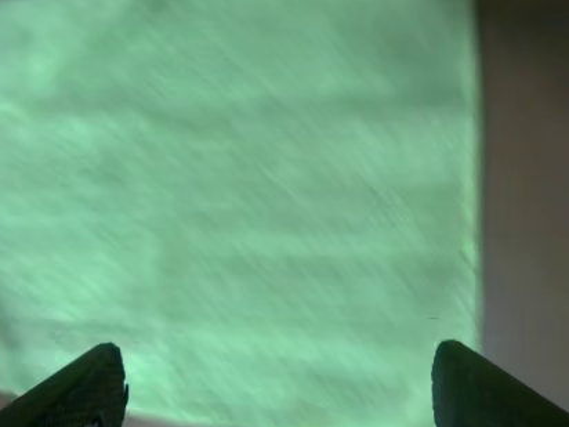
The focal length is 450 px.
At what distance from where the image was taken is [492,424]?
72 mm

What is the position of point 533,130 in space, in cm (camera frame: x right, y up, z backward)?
(9.4, 3.1, -17.1)

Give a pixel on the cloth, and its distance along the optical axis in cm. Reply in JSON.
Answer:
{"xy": [207, 201], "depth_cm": 22.1}

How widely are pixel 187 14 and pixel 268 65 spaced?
1.83 inches

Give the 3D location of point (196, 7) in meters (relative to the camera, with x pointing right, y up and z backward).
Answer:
(-0.040, 0.094, -0.202)

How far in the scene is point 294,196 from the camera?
206 mm

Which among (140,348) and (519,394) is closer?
(519,394)

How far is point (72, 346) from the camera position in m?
0.270

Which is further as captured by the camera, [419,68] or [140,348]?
[140,348]

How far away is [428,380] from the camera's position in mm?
204

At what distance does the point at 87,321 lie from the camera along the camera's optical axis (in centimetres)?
26.2

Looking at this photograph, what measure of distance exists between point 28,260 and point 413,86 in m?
0.239

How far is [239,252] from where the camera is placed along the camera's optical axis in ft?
0.724

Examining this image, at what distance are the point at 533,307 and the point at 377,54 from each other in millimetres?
121

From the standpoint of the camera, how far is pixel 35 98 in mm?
241

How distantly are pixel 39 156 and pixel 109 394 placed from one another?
203mm

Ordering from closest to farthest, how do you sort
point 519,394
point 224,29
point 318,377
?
point 519,394 → point 224,29 → point 318,377

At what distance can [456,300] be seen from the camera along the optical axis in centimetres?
19.3
